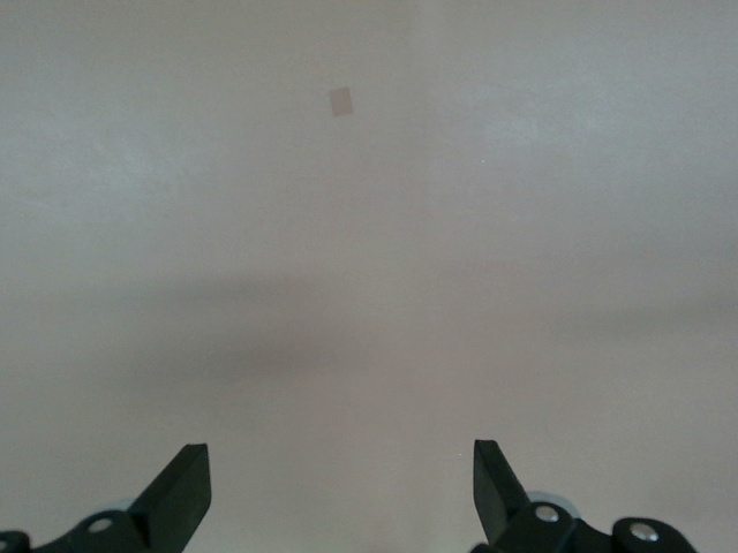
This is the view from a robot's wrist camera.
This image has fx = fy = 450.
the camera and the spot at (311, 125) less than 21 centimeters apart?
no
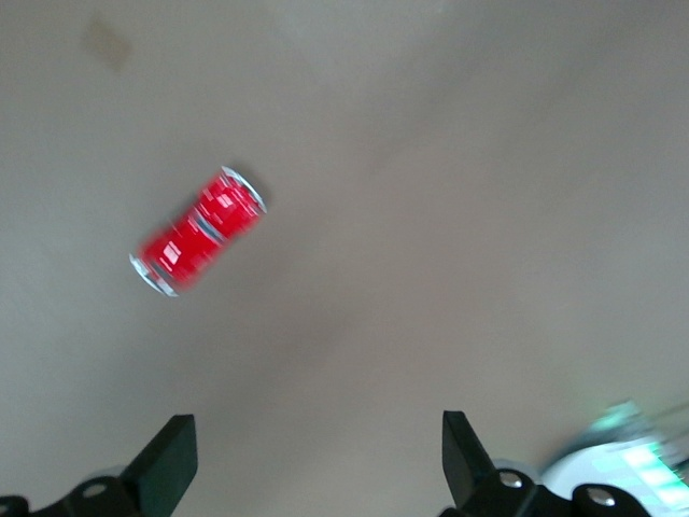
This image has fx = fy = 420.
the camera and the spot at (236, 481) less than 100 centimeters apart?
yes
